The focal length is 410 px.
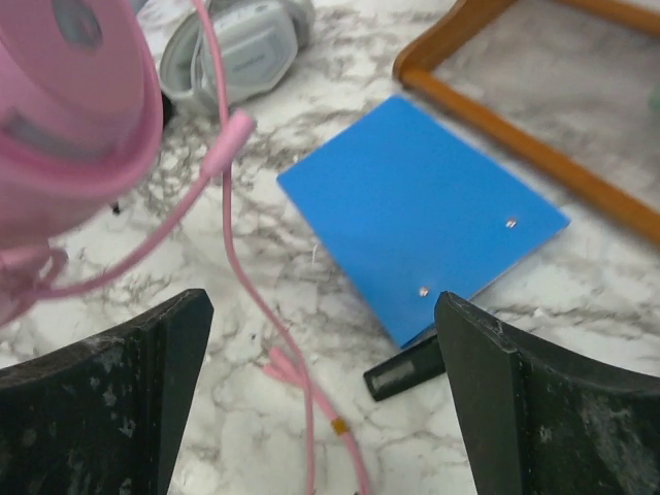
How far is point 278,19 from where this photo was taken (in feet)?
1.403

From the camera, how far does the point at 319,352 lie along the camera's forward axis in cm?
33.7

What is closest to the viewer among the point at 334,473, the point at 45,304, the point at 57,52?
the point at 57,52

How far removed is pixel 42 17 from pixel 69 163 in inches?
1.35

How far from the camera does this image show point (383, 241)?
1.146ft

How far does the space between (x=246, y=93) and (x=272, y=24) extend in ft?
0.272

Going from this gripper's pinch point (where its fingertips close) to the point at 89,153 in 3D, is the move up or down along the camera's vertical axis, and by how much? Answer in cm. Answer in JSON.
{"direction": "up", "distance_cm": 4.6}

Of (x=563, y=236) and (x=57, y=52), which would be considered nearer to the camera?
(x=57, y=52)

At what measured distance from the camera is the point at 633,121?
341 mm

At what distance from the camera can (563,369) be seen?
0.246ft

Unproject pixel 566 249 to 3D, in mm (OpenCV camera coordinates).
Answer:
(183, -1, 314)

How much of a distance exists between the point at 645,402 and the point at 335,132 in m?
0.420

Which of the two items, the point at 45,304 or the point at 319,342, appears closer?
the point at 319,342

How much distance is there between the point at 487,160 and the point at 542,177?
0.159ft

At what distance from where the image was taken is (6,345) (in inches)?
17.59

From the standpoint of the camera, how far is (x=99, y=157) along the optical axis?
114 millimetres

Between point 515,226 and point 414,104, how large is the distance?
0.183 meters

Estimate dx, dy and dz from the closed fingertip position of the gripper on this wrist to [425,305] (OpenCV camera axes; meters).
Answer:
(0.076, 0.023, 0.158)

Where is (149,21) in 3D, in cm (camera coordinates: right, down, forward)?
(-31.3, -39.0, 68.0)

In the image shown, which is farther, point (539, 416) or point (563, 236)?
point (563, 236)

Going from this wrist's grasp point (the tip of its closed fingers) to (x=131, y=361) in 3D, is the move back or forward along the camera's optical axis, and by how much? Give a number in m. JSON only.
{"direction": "back", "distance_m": 0.054}

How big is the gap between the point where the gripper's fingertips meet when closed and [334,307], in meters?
0.204

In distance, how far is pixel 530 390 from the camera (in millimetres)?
76

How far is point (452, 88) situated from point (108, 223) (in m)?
0.423

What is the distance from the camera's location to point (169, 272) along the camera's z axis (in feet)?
1.388

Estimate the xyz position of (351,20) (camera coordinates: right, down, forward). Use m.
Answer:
(0.023, -0.298, 0.519)

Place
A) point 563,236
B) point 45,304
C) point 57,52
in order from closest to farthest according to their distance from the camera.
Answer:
1. point 57,52
2. point 563,236
3. point 45,304
